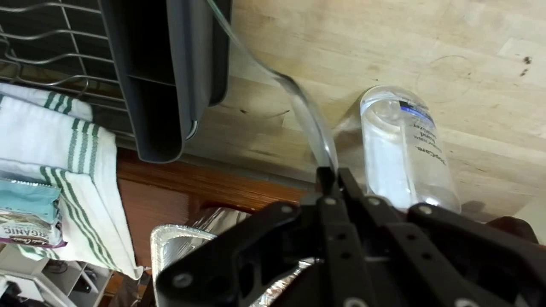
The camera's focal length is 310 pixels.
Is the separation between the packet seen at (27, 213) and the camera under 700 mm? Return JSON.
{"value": true}
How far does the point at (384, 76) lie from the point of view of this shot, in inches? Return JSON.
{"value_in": 16.0}
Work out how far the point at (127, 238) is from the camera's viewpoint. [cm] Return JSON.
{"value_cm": 47.2}
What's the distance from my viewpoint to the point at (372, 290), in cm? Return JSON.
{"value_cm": 7.4}
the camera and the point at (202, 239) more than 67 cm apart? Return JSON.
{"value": false}
